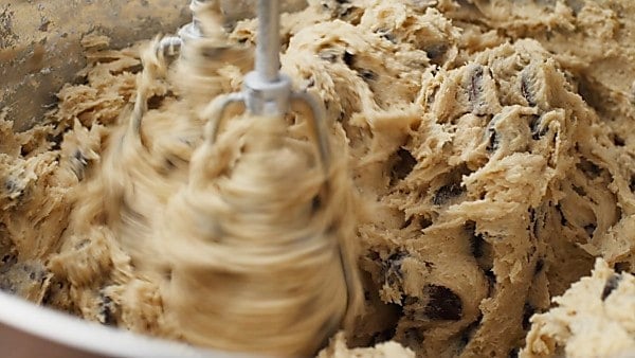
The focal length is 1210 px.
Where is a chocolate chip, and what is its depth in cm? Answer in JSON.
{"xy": [442, 304], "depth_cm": 31.7}
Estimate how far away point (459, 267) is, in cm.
31.7
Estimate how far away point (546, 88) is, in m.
0.327
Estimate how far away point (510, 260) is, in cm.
31.5
